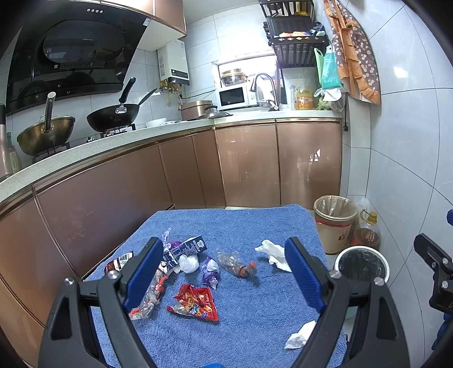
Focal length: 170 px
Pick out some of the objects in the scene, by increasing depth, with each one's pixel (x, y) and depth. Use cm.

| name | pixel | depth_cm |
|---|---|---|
| red snack wrapper | [198, 302] | 24.3 |
| clear plastic wrapper | [154, 291] | 28.9 |
| white crumpled tissue | [187, 264] | 32.0 |
| purple plastic wrapper | [210, 269] | 33.0 |
| white crumpled tissue | [275, 252] | 34.0 |
| clear plastic wrapper | [231, 262] | 35.1 |
| black frying pan | [111, 118] | 66.6 |
| beige trash bin | [335, 215] | 91.7 |
| plastic oil bottle | [304, 96] | 128.0 |
| white microwave | [239, 95] | 152.9 |

